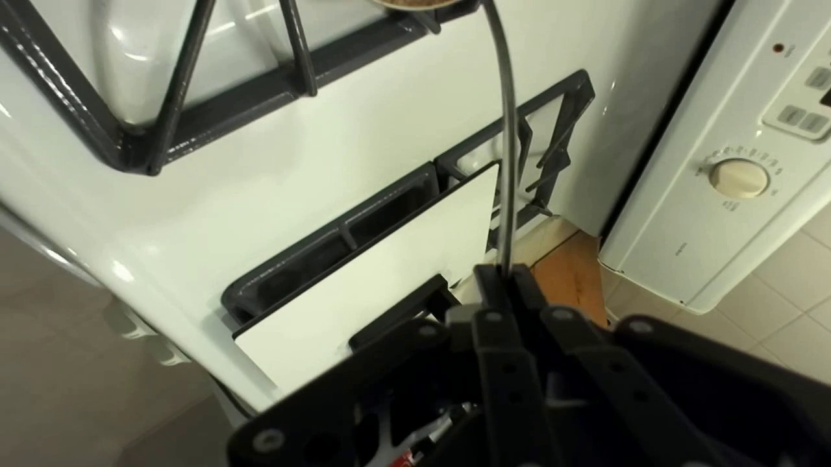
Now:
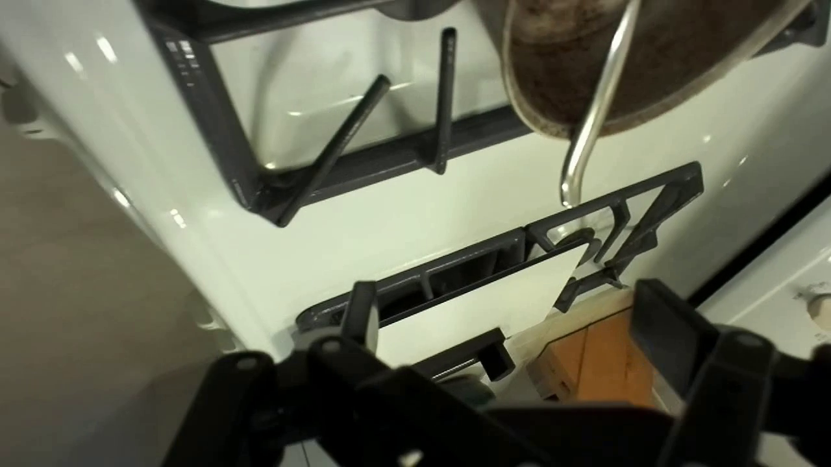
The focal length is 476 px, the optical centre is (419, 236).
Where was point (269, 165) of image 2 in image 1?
[130, 119]
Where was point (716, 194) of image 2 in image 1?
[608, 97]
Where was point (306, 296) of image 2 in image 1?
[226, 272]
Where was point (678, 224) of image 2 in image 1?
[585, 139]
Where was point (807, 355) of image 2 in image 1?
[721, 226]
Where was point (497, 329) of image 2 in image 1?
[438, 275]
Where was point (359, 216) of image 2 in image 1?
[253, 167]
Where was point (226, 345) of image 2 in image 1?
[165, 354]
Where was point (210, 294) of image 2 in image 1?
[113, 280]
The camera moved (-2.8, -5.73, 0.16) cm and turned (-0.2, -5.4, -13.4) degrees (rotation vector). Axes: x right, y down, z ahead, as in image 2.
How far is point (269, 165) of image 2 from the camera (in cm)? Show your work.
Same point in image 1: (130, 119)
Lens distortion: small
With the camera's turn undone = (130, 119) rotated by (0.2, 5.4, 13.4) degrees = (220, 67)
Parallax in y = 67 - 165 = -98 px
Pixels from centre = 67 - 236 = -169 px
Depth = (focal length * move down - pixels from centre * move ahead) / parallax = (476 * (-5.73) - (-169) * 0.16) / (-98) = (-2727.48 - (-27.04)) / (-98) = -2700.44 / (-98) = 27.6 cm
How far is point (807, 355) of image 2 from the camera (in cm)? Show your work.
Same point in image 1: (721, 226)
Lens distortion: small
With the camera's turn undone = (721, 226) rotated by (0.2, 5.4, 13.4) degrees = (781, 304)
Parallax in y = 304 - 355 = -51 px
Pixels from centre = 304 - 236 = 68 px
Depth = (focal length * move down - pixels from centre * move ahead) / parallax = (476 * (-5.73) - 68 * 0.16) / (-51) = (-2727.48 - 10.88) / (-51) = -2738.36 / (-51) = 53.7 cm
